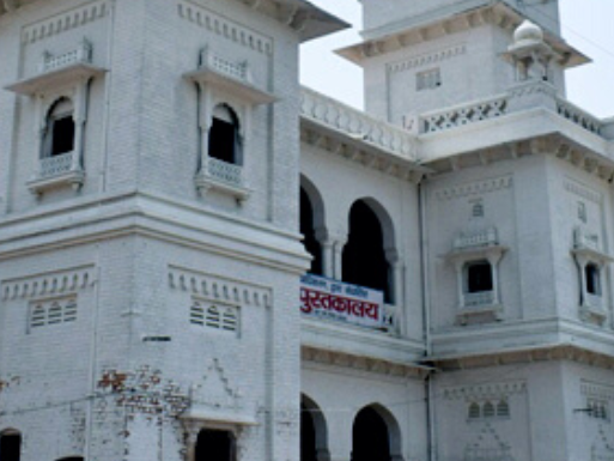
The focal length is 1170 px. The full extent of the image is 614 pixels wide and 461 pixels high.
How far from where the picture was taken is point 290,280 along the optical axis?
19165mm

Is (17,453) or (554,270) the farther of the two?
(554,270)

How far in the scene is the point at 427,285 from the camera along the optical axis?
1035 inches

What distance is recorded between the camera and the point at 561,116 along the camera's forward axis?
25.9 metres

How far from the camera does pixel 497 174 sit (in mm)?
26096

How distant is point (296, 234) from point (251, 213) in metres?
0.98

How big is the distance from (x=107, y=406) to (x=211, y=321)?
2.22 metres

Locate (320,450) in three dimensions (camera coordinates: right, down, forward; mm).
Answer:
(248, 4220, 22726)

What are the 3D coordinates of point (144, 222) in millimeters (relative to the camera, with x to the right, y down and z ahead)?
(-2308, -120, 16576)

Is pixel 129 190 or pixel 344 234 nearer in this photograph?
pixel 129 190

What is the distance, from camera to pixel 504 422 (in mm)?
24863

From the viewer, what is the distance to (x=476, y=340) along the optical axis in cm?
2532

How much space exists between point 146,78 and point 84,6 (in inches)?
81.7

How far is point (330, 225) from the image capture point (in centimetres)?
2407

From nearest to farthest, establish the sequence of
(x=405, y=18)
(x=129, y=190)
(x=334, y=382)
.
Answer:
(x=129, y=190) → (x=334, y=382) → (x=405, y=18)

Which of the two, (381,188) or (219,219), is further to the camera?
(381,188)

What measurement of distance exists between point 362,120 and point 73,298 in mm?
9834

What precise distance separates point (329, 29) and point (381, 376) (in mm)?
7633

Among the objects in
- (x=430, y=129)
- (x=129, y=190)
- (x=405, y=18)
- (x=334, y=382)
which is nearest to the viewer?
(x=129, y=190)

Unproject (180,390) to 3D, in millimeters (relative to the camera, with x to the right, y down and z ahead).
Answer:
(-1797, 2265, 16664)

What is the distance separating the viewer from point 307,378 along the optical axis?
878 inches

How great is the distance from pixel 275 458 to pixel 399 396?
291 inches

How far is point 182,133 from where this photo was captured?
703 inches
